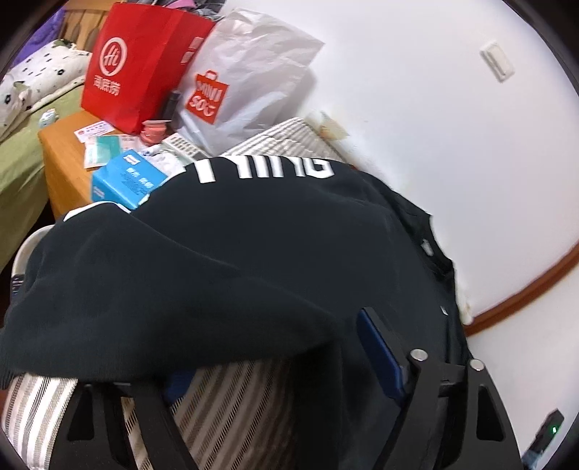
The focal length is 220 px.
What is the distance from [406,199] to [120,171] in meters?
0.526

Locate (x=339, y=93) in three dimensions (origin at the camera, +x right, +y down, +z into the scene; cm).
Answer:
(11.6, -32.3, 37.5)

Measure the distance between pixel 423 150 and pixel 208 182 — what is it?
43.9cm

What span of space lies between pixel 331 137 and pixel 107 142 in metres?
0.439

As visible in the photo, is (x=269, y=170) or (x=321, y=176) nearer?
(x=269, y=170)

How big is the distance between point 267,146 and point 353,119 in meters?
0.263

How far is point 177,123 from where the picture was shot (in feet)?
1.251

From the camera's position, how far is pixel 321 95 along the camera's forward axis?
39.0 cm

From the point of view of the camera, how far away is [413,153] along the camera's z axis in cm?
38.7

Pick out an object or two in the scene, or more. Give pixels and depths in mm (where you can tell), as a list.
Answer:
- blue box (127, 181): 236 mm
- white shopping bag (246, 72): 289 mm
- wooden bedside table (62, 159)
- red paper bag (138, 65)
- green-covered bed (18, 163)

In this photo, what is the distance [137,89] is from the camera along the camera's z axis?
0.255 meters

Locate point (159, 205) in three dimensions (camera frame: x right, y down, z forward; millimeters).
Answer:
(-84, -28, 132)

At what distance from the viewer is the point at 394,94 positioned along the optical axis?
334 millimetres

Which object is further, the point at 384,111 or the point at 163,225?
the point at 384,111

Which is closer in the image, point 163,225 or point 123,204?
point 163,225

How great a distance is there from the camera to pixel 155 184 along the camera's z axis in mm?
264

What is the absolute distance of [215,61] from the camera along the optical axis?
0.273 metres

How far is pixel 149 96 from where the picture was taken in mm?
282
